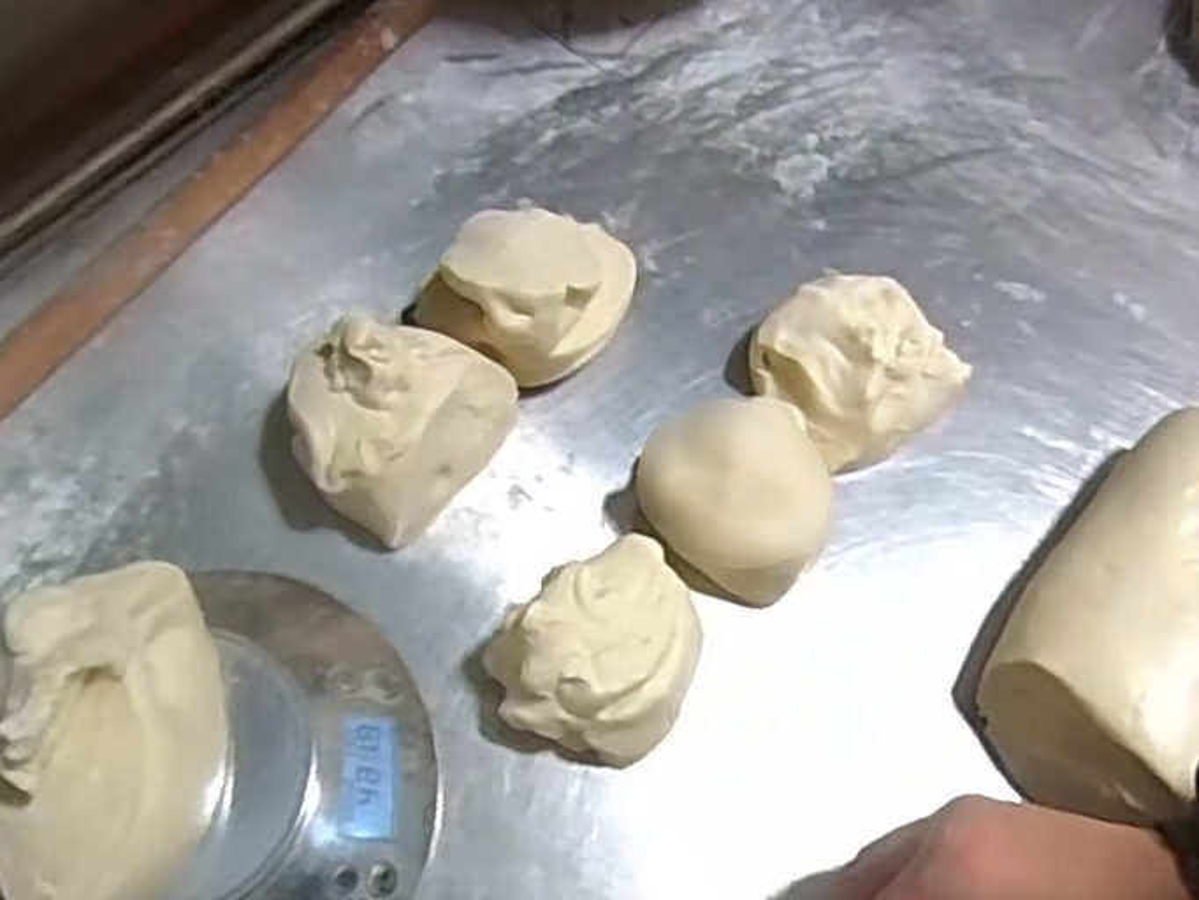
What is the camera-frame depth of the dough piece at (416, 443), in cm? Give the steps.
Edges: (478, 352), (331, 504)
Actual size across the line of sight ≈ 9.7 cm
Size in the image = √((478 − 331)² + (504 − 352)²) = 211 px
Focal length ≈ 1160 px
Distance from the camera = focal length × actual size / size in the image = 1160 × 9.7 / 211 = 53.3 cm
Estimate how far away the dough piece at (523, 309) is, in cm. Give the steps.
Edges: (453, 239), (612, 336)
Actual size across the line of sight ≈ 9.2 cm
Size in the image = √((612 − 453)² + (336 − 239)²) = 186 px
Distance from the camera = focal length × actual size / size in the image = 1160 × 9.2 / 186 = 57.4 cm
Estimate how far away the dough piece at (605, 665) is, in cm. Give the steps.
Edges: (663, 550), (499, 716)
Actual size across the line of sight ≈ 10.0 cm
Size in the image = √((663 − 499)² + (716 − 550)²) = 233 px
Distance from the camera = focal length × actual size / size in the image = 1160 × 10.0 / 233 = 49.8 cm
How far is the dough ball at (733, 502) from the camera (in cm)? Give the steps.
Edges: (757, 396), (757, 605)
Actual size across the line of sight ≈ 9.7 cm
Size in the image = 605 − 396 = 209 px
Distance from the camera = focal length × actual size / size in the image = 1160 × 9.7 / 209 = 53.8 cm
